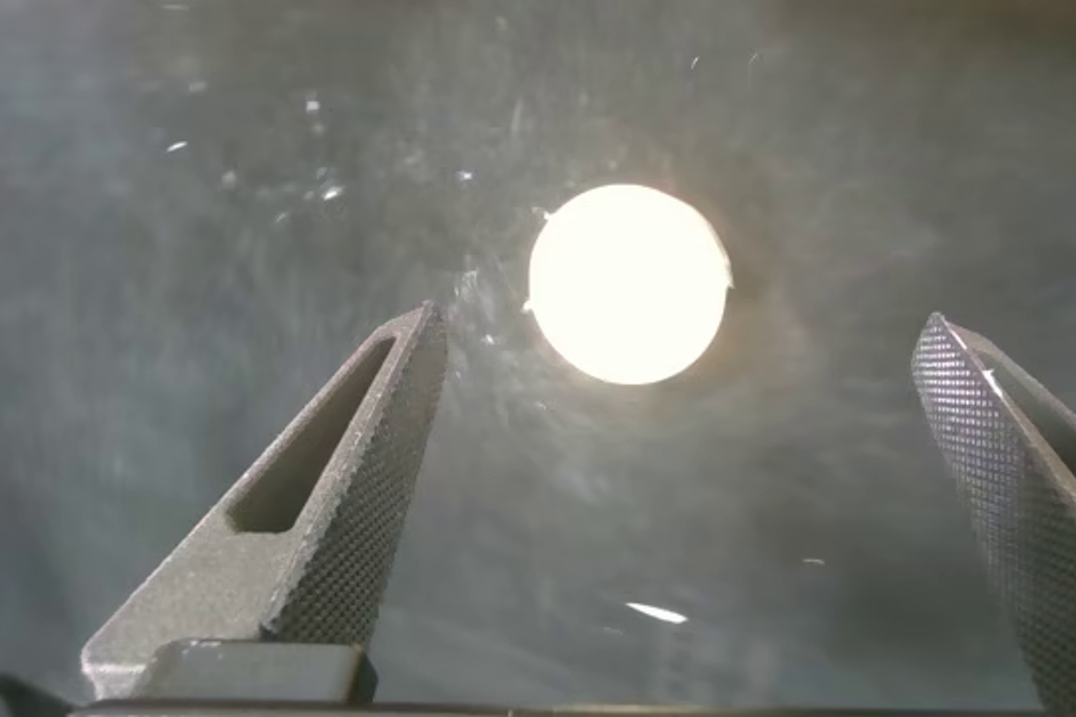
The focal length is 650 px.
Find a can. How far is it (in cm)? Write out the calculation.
Location: (626, 283)
Edges: (534, 244), (720, 324)
Span in pixels = √((720 − 534)² + (324 − 244)²) = 202 px
Actual span ≈ 6.9 cm
Depth = focal length × actual span ÷ span in pixels = 650 × 6.9 ÷ 202 = 22.2 cm
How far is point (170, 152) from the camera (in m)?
0.293
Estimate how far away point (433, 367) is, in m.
0.123
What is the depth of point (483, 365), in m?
0.280
